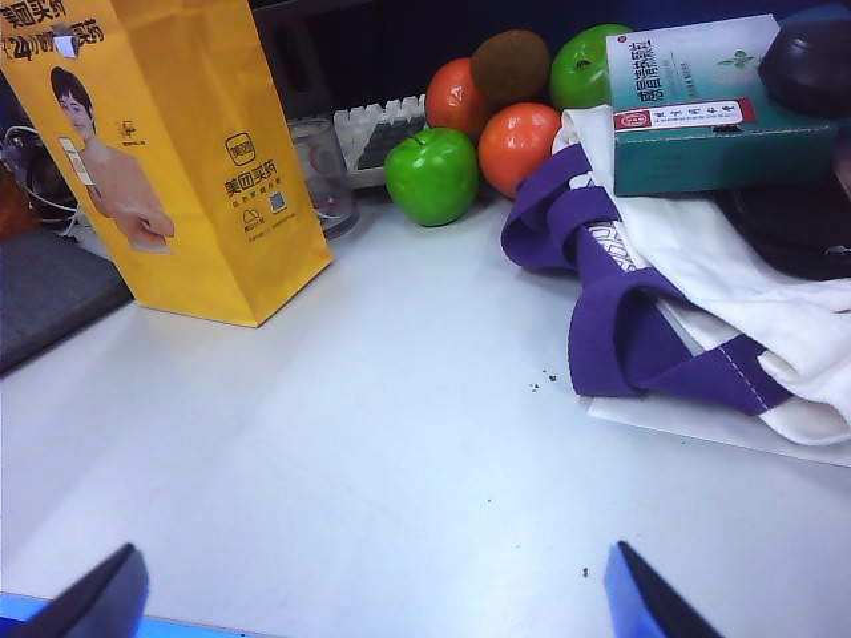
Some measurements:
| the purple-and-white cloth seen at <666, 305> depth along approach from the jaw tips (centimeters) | 18.1 |
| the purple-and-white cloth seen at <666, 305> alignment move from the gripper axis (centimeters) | right by 11.3, down by 5.9 |
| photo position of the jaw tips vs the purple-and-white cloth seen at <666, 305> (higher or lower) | lower |
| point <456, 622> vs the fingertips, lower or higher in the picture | lower |
